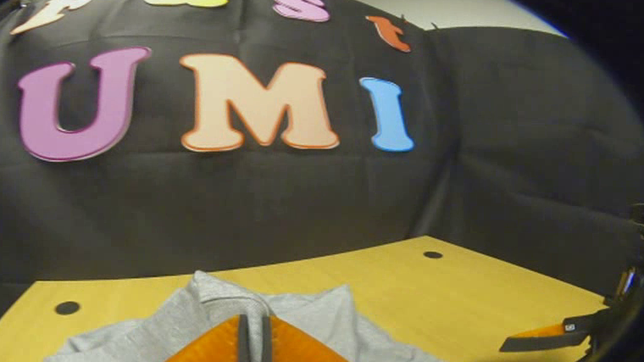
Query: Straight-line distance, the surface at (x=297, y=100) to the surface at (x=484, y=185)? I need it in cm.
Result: 57.2 cm
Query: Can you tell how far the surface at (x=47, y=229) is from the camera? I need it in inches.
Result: 12.2 in
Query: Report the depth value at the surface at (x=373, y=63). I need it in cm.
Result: 71.2 cm
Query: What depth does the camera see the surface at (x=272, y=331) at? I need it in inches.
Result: 4.2 in
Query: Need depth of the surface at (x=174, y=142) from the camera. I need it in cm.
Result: 44.7 cm
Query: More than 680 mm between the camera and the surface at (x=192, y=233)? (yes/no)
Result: No
